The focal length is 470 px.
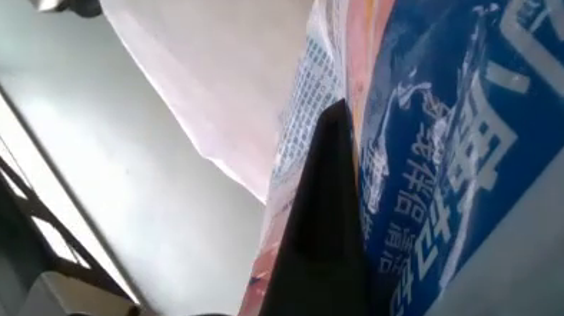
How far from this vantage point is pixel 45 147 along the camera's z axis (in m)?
2.37

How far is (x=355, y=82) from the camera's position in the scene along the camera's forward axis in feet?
0.32

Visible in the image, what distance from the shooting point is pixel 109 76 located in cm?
199.4

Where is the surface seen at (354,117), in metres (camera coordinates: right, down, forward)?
(0.016, -0.009, 0.098)

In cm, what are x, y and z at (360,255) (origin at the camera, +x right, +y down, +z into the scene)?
(1.4, 1.7, 8.3)

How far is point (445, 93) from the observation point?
68 mm

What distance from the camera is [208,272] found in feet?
5.53

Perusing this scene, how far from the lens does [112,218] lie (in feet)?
6.69

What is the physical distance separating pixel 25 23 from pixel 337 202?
9.006 feet

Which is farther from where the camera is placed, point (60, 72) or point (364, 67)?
point (60, 72)

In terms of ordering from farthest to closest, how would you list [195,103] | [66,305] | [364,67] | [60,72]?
[60,72] → [66,305] → [195,103] → [364,67]

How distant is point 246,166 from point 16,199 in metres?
0.35

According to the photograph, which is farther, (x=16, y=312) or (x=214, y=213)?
(x=214, y=213)

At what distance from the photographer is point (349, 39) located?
102 mm

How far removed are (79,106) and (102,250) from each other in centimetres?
64.3

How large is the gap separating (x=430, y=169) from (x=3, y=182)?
1.640ft

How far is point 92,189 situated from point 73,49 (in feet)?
2.06

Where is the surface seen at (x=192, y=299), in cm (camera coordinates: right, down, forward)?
(-31.8, 51.6, 175.1)

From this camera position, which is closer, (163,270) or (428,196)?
(428,196)

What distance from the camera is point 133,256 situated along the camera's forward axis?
196.2 cm

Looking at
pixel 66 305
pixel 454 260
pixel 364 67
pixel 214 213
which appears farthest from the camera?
pixel 214 213

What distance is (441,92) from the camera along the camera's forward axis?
0.225 ft

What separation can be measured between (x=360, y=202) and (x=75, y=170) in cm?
231.6
